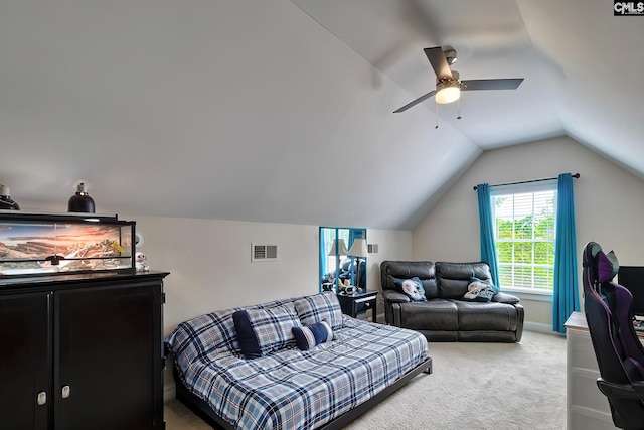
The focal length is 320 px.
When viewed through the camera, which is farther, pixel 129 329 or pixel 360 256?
pixel 360 256

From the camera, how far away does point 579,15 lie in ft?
5.59

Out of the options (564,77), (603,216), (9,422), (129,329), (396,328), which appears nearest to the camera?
(9,422)

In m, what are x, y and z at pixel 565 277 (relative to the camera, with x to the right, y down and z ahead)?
(3.43, 0.88, 4.52)

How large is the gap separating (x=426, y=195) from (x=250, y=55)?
4.14m

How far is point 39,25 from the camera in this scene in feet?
5.07

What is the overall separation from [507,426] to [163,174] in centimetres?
334

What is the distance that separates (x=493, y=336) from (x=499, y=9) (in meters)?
3.93

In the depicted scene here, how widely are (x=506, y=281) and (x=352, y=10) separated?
5.00 m

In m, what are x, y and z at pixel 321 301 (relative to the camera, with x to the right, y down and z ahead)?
(-0.01, 0.99, 3.67)

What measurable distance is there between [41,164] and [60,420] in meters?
1.57

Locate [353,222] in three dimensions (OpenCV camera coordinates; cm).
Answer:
(48, 11, 486)

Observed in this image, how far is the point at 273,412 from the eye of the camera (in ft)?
6.37

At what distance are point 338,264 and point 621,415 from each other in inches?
140

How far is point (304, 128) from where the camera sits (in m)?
2.92

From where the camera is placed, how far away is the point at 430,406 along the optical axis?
2.73 metres

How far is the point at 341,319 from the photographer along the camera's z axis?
374 cm

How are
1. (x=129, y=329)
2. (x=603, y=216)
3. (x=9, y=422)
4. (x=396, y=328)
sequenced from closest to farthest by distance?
(x=9, y=422)
(x=129, y=329)
(x=396, y=328)
(x=603, y=216)

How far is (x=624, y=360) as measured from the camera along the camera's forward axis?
162cm

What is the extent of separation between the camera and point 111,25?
1664mm

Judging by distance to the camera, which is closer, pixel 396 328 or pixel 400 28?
pixel 400 28

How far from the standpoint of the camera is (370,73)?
110 inches

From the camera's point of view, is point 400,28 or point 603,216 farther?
point 603,216
